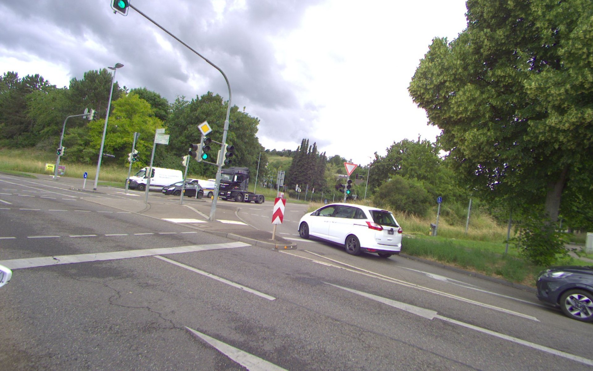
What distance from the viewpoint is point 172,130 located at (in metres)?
58.5

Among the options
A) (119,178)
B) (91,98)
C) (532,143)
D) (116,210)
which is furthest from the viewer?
(91,98)

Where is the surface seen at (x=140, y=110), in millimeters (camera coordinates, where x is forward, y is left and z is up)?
(48494, 25094, 12709)

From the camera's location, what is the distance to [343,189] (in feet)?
262

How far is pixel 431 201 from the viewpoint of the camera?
2661 centimetres

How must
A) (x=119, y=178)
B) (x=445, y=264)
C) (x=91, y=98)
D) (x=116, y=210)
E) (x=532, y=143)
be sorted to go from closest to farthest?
(x=532, y=143)
(x=445, y=264)
(x=116, y=210)
(x=119, y=178)
(x=91, y=98)

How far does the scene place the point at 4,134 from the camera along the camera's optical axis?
52.8 meters

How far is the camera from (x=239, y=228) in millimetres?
11659

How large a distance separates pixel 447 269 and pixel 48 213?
12690 millimetres

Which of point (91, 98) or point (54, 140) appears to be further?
point (54, 140)

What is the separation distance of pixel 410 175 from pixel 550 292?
2900 cm

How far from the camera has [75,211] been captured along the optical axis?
10.00 meters

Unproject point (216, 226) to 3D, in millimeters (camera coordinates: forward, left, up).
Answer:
(11259, 3022, -1147)

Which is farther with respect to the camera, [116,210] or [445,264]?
[116,210]

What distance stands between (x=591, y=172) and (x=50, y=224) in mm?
14268

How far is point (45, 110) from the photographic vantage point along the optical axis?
5015 centimetres

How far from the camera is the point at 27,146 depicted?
177 ft

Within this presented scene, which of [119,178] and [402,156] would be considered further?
[402,156]

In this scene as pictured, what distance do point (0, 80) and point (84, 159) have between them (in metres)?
45.5

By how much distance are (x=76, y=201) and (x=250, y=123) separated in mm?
51254

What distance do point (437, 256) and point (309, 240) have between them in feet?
15.5

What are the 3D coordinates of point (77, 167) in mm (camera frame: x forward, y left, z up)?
(40120, 29010, 3291)

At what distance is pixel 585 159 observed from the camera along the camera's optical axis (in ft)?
26.4
